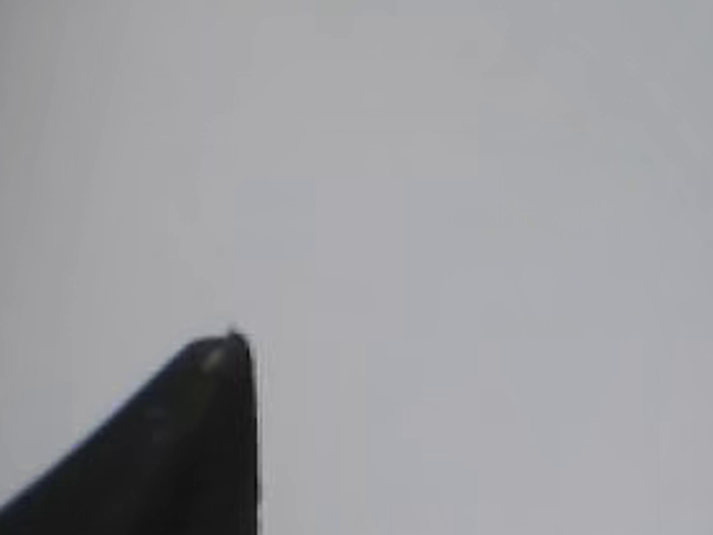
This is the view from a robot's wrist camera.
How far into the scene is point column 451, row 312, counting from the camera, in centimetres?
39.2
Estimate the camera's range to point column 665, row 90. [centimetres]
41.7
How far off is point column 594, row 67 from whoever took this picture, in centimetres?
43.1
